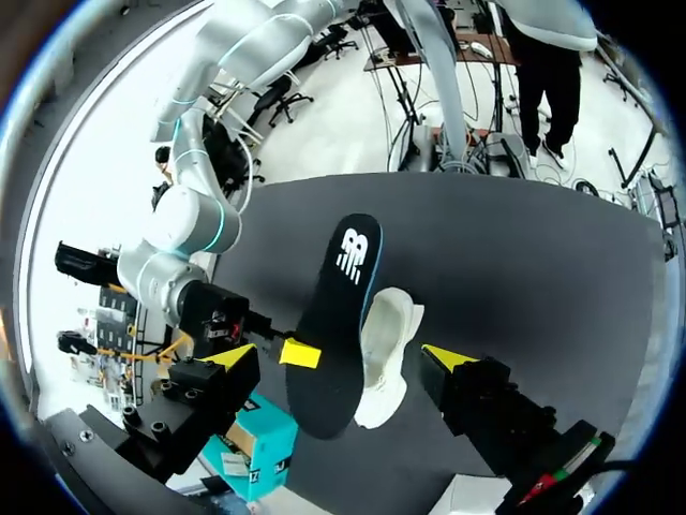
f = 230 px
<question>Estimate the distance between the camera and point <359, 236>.
a) 0.431m b) 0.756m c) 0.245m d) 1.329m</question>
<answer>c</answer>
<question>Find the distance between point <270, 399> and the camera.
a) 0.540m b) 0.370m</question>
<answer>a</answer>
<question>Where along the depth axis is point <274, 201>, counting from the camera?
a) 1.237m b) 0.763m</question>
<answer>b</answer>
<question>Work out how much farther point <431, 258> lies from the camera than point <154, 274> does.
a) 0.216m b) 0.407m</question>
<answer>a</answer>
<question>what is distance of point <449, 103> to the camera
a) 0.614m b) 0.320m</question>
<answer>a</answer>
<question>At what distance from the camera does point <270, 181> appear?
a) 1.210m b) 2.221m</question>
<answer>b</answer>
